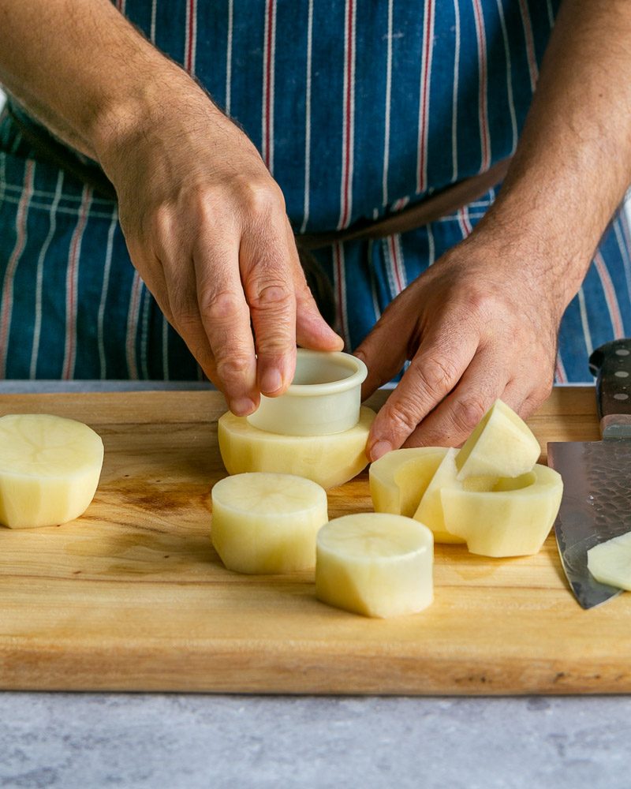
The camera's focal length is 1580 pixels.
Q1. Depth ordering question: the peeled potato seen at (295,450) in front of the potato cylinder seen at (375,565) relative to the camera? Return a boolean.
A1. False

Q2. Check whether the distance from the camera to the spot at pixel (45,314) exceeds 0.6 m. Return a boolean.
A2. True

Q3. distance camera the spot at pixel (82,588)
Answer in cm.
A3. 69.8 cm.

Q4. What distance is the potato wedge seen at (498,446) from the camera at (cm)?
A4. 73.3 cm.

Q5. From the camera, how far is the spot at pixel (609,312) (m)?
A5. 1.024 m.

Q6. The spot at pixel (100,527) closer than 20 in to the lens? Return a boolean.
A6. False

